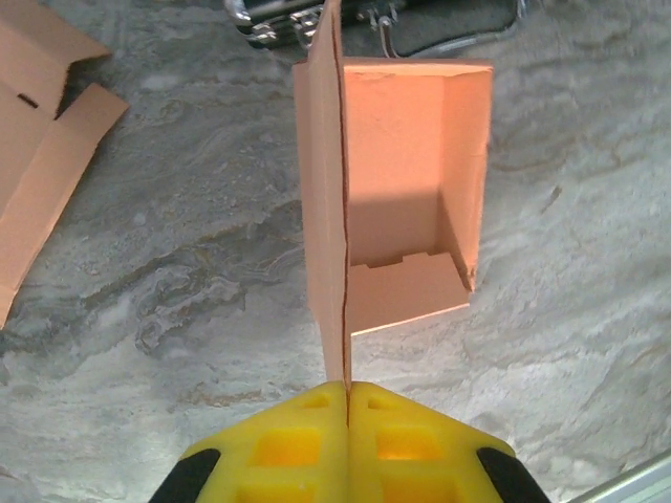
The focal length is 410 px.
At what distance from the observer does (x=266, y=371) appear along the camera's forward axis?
0.330 m

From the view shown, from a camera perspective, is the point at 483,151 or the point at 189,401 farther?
the point at 189,401

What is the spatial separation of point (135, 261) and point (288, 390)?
0.166 meters

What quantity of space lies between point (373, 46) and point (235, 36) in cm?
11.2

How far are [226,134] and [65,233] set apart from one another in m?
0.166

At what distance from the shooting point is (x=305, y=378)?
1.068 feet

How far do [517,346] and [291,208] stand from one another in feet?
0.658

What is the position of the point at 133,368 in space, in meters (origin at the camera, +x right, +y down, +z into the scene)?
(-0.174, 0.098, 0.344)

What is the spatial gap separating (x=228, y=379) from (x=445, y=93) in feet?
0.876

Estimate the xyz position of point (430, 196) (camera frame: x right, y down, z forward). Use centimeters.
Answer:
(6.1, -3.8, 27.9)

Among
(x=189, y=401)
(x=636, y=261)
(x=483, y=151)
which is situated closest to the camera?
(x=483, y=151)

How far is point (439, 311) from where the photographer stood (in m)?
0.261

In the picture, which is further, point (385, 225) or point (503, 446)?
point (385, 225)

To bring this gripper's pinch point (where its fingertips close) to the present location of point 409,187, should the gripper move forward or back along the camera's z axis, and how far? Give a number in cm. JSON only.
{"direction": "forward", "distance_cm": 17.9}

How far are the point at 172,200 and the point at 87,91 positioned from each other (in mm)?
113

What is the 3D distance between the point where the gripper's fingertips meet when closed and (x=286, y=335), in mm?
240

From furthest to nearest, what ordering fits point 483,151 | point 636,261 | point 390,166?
point 636,261
point 390,166
point 483,151

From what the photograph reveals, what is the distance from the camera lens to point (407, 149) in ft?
0.856

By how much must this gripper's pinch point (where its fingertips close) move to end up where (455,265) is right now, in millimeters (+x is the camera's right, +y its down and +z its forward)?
(77, -26, 189)

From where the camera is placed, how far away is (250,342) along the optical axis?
33.1 centimetres

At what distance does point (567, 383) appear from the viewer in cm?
30.0

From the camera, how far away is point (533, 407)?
304 mm

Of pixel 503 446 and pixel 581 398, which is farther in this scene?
pixel 581 398

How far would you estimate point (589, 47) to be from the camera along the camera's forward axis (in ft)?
0.968

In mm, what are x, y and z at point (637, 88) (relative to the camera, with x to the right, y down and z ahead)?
(213, -117, 291)

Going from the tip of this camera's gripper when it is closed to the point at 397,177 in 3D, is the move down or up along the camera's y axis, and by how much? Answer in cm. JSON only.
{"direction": "up", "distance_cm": 8.3}

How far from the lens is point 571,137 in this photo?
11.72 inches
